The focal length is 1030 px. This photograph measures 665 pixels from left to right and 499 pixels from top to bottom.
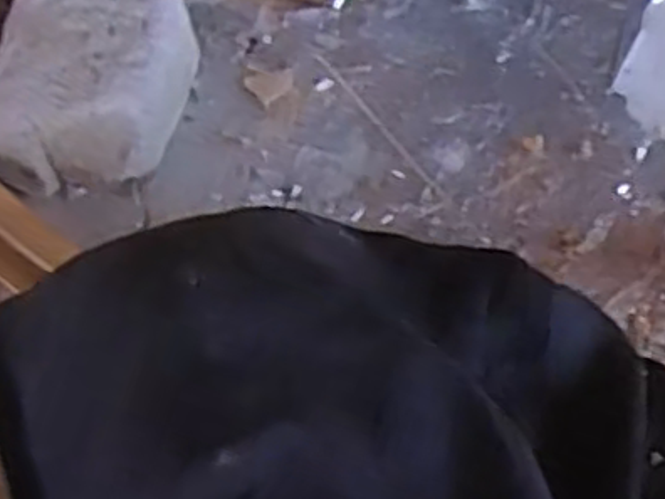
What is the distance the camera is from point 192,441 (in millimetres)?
404

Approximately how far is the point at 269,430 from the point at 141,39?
0.353 m

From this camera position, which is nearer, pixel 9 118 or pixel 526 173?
pixel 9 118

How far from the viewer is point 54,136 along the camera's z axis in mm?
669

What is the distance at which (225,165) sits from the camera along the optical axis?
28.43 inches

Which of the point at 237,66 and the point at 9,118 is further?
the point at 237,66

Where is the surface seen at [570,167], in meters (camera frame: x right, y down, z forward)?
(0.165, -0.057, 0.729)

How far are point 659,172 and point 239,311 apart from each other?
1.311ft

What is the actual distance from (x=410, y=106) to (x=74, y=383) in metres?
0.391

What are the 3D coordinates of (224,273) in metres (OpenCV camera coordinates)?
(-0.047, 0.010, 0.446)

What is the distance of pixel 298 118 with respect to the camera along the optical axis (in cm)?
74.9

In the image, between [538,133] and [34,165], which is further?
[538,133]

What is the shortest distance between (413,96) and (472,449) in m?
0.374

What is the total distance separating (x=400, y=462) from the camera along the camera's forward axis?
16.60 inches

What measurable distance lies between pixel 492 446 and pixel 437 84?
0.384m

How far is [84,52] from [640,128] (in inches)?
15.31

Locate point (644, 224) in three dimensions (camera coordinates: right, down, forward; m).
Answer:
(0.210, -0.016, 0.704)

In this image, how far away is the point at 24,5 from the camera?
69.6 centimetres

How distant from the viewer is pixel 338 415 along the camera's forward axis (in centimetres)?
42.5

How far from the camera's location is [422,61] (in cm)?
77.7

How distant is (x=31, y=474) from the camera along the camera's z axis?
1.398 ft
